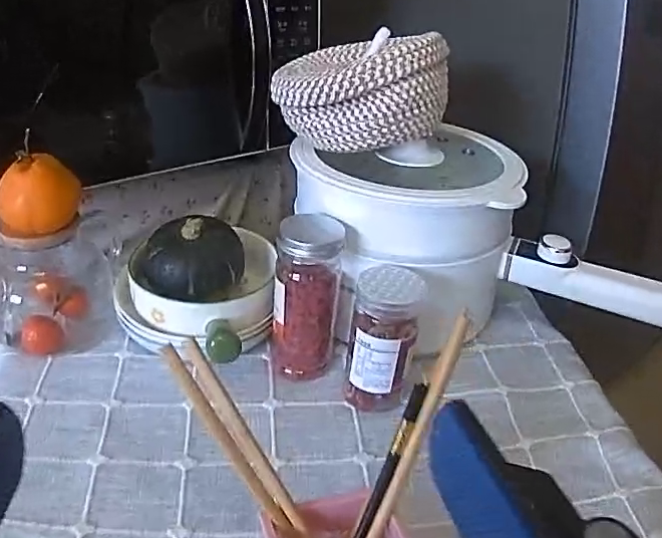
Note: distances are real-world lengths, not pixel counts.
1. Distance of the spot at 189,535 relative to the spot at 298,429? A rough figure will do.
14 cm
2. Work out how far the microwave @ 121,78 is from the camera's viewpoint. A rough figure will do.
61 cm
